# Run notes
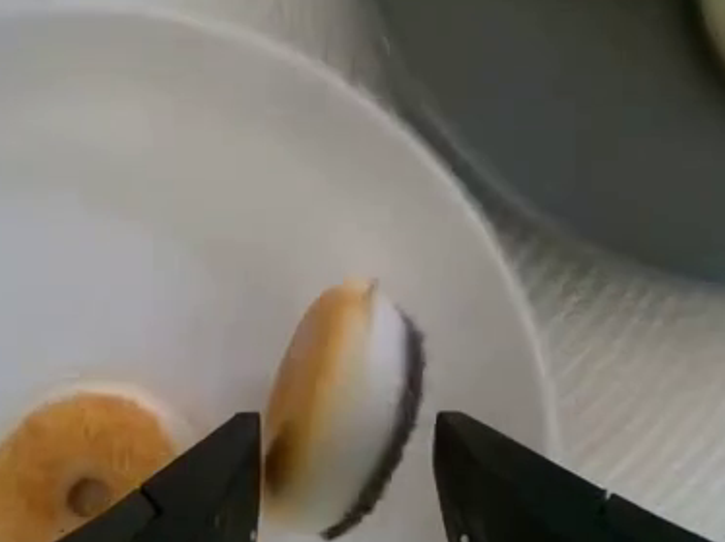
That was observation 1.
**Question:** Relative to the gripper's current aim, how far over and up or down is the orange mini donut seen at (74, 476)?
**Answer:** Left by 51 millimeters; down by 17 millimeters.

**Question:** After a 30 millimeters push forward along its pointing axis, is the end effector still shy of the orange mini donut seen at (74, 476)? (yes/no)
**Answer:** No.

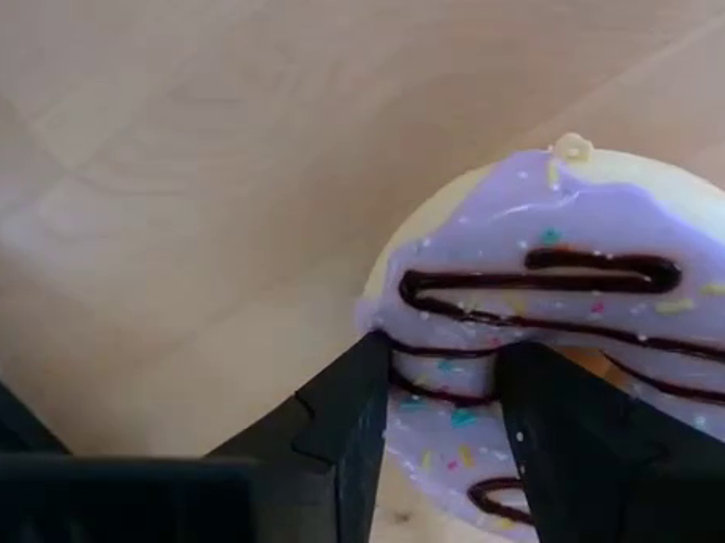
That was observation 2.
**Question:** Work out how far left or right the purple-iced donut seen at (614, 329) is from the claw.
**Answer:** Right by 31 millimeters.

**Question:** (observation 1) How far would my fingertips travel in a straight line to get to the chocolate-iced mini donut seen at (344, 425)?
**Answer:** 13 millimeters.

